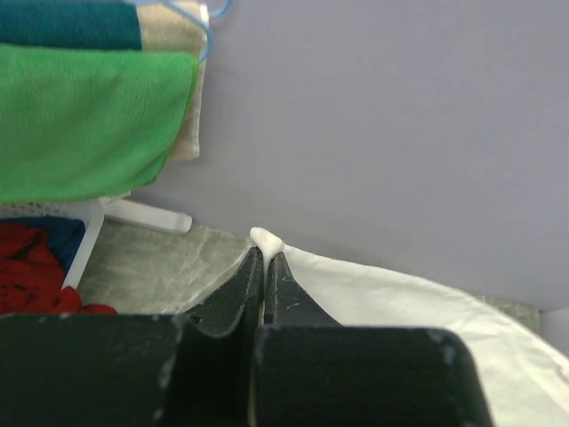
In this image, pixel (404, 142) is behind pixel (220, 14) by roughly 10.5 cm.
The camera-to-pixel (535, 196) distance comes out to 43.4 cm.
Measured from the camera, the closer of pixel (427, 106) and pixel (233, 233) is pixel (427, 106).
